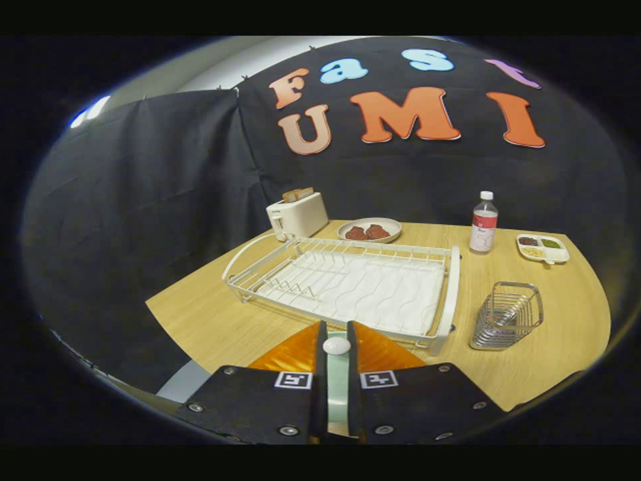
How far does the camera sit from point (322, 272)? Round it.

0.52m.

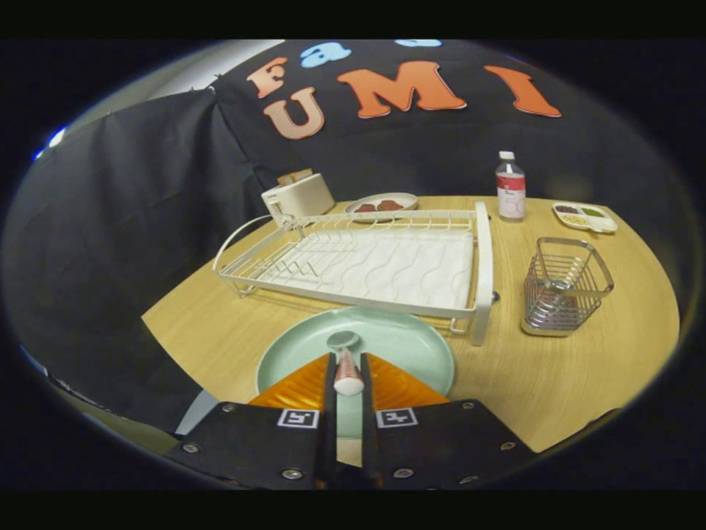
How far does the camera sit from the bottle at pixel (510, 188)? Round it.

0.39m.

